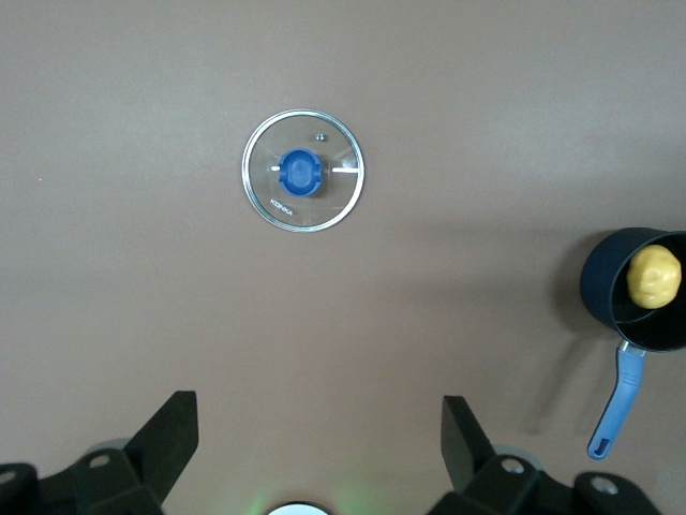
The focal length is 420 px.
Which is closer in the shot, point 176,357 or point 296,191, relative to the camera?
point 296,191

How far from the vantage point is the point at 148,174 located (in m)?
0.595

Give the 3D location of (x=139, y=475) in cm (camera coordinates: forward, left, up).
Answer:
(11.0, 5.5, -5.7)

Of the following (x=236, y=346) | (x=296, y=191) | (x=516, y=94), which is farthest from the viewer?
(x=236, y=346)

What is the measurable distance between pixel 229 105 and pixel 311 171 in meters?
0.158

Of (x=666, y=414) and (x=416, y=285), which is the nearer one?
(x=416, y=285)

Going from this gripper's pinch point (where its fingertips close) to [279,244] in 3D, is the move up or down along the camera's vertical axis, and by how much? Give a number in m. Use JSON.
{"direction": "up", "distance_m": 0.089}

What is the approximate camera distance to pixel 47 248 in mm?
615

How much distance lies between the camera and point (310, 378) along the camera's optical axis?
0.666 m

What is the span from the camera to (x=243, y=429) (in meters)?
0.683

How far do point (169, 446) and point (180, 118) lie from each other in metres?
0.550

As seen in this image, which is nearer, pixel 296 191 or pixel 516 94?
pixel 296 191

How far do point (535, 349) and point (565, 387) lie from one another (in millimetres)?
90

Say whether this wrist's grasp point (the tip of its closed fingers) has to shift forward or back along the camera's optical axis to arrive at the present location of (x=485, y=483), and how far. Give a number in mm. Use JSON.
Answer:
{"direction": "back", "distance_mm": 65}

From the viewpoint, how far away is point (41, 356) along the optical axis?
2.134 ft

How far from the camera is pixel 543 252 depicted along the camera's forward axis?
628mm

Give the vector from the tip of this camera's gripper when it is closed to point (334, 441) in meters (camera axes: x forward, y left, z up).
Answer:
(0.526, 0.009, -0.237)

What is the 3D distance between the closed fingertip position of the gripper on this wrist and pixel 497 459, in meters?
0.075

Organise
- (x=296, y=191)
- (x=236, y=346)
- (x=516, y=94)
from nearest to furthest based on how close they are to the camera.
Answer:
(x=296, y=191)
(x=516, y=94)
(x=236, y=346)

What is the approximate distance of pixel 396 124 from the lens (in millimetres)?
585

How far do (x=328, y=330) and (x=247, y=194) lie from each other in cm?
24.0

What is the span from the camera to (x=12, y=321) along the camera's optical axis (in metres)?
0.637

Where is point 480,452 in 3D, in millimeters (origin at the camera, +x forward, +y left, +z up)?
(115, -38, -53)

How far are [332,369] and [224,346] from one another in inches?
6.88

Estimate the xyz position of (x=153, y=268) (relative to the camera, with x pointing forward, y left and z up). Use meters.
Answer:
(0.624, 0.290, -0.010)

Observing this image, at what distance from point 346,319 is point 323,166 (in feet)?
0.763

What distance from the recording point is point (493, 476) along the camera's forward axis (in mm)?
101
